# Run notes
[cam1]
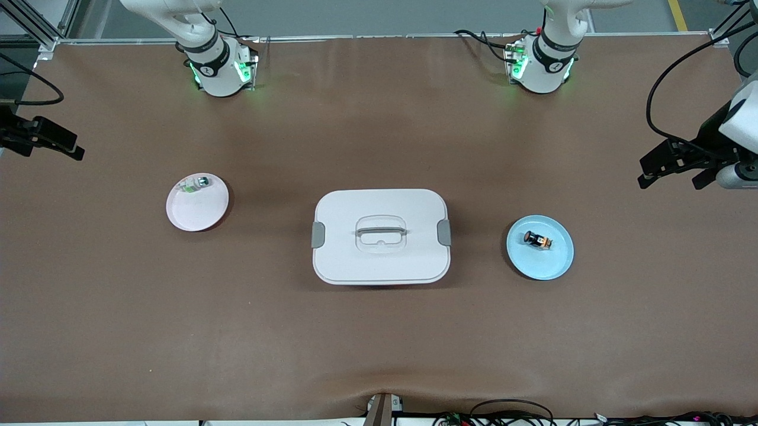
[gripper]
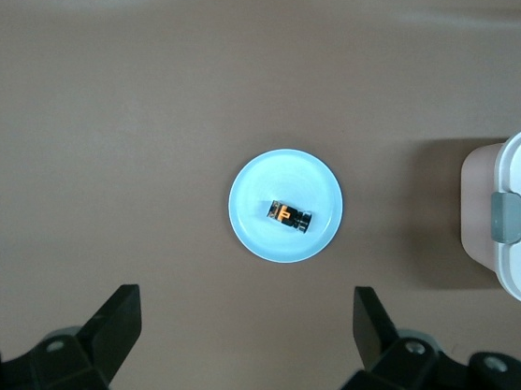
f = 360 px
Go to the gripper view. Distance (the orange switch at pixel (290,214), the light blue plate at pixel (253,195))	7.5 cm
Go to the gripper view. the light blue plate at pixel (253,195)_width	18.7 cm
